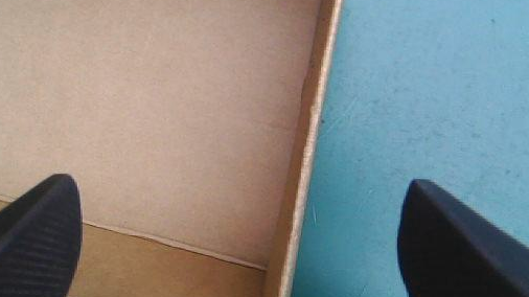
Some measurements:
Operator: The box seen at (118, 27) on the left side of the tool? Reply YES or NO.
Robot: YES
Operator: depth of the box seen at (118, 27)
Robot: 13.3 inches
